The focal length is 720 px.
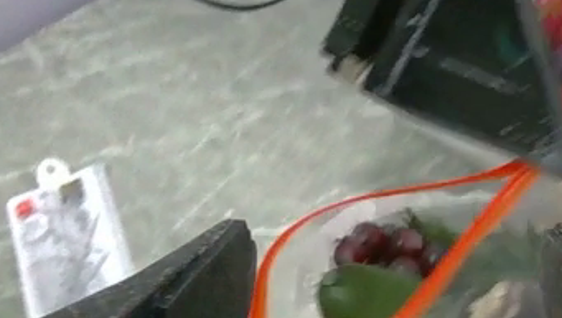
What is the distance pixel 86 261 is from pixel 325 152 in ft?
0.701

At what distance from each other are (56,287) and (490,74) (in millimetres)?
455

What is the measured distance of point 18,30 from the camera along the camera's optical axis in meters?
0.788

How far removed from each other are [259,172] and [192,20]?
208 mm

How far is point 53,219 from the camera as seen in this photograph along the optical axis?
642mm

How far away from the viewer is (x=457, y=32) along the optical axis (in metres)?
0.240

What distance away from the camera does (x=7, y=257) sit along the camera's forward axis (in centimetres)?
63.2

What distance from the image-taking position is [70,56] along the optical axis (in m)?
0.756

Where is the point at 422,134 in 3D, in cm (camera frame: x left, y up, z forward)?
(-12.9, 2.2, 63.7)

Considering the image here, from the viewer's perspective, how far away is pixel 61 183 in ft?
2.171

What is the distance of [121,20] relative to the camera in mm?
777

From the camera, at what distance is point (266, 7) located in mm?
751

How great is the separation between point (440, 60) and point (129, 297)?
162 mm

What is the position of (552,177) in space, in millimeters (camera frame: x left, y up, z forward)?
(-102, -7, 257)

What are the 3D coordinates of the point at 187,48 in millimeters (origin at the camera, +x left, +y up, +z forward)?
(89, 110, 741)

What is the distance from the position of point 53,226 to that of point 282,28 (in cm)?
28.3

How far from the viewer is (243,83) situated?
703mm
